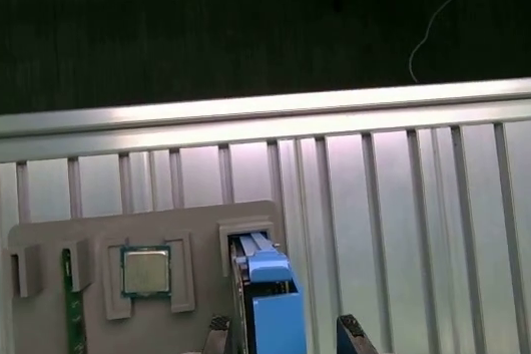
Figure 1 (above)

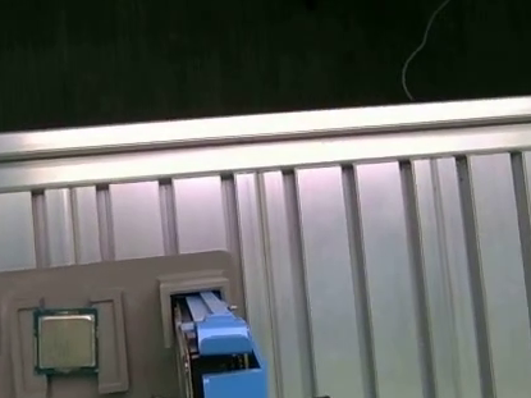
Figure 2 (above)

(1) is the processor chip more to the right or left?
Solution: left
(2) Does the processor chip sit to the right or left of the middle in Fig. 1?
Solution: left
